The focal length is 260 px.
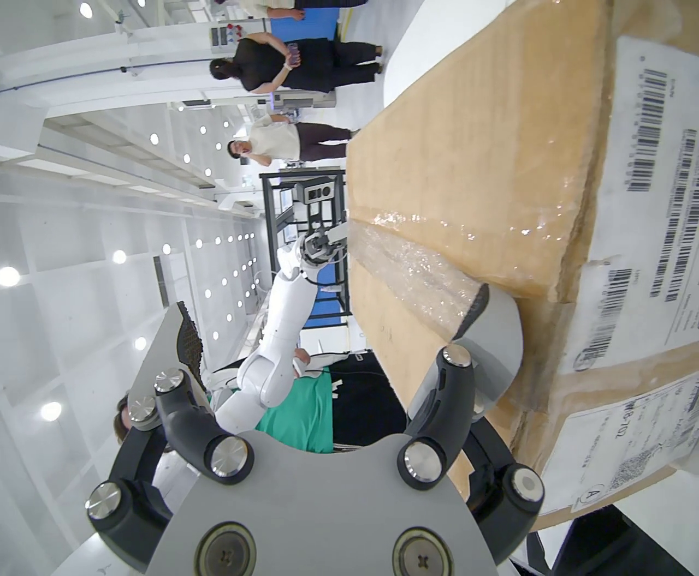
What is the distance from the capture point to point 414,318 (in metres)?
0.177

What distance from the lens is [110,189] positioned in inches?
151.82

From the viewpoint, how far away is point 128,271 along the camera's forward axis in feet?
13.203

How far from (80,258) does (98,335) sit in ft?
3.564

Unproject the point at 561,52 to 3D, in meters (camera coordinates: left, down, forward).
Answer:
(-0.066, -0.067, 0.068)

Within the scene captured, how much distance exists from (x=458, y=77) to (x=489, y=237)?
0.247 feet

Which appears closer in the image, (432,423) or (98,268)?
(432,423)

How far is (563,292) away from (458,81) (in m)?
0.102

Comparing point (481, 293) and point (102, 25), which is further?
point (102, 25)

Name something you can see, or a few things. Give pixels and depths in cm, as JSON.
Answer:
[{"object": "tape", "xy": [419, 268], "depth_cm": 16.4}]

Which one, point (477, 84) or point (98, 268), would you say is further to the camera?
point (98, 268)

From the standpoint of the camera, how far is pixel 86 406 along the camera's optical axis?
326.1 centimetres

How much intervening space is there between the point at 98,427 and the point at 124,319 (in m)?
1.511

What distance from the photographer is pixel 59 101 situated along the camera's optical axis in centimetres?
282.3

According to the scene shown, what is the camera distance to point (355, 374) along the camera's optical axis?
2.878 ft

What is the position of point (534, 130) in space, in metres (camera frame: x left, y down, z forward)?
(-0.066, -0.050, 0.082)

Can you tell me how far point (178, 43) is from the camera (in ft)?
9.740

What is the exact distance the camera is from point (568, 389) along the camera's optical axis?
92 millimetres
